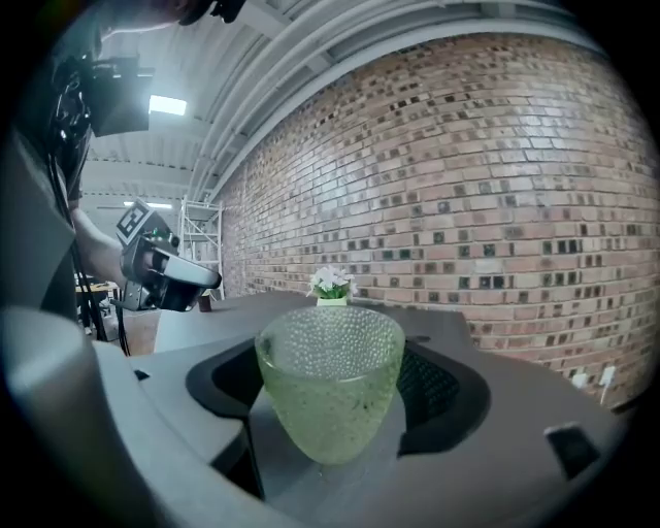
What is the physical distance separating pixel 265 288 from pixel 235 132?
1860 mm

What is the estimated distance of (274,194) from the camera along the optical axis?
1.223 metres

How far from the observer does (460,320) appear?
0.429m

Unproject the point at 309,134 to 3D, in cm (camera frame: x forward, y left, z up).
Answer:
(96.0, 14.7, 92.8)

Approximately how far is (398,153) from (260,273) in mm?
1414

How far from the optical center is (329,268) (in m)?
0.604

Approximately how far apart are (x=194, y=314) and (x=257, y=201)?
1189 mm

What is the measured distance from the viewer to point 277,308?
723 millimetres

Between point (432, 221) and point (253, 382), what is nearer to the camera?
point (253, 382)

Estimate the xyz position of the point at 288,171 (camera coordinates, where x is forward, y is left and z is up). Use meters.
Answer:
(1.111, 0.328, 0.700)

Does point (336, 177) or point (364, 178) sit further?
point (336, 177)

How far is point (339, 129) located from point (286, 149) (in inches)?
21.97

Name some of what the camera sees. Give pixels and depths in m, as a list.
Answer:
- green cup (330, 383): 0.051 m

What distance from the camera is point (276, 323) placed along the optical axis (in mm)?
91

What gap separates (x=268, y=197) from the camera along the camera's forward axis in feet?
4.228

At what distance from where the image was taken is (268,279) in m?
1.314

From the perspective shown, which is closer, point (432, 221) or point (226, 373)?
point (226, 373)

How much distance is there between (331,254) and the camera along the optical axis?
0.879 metres
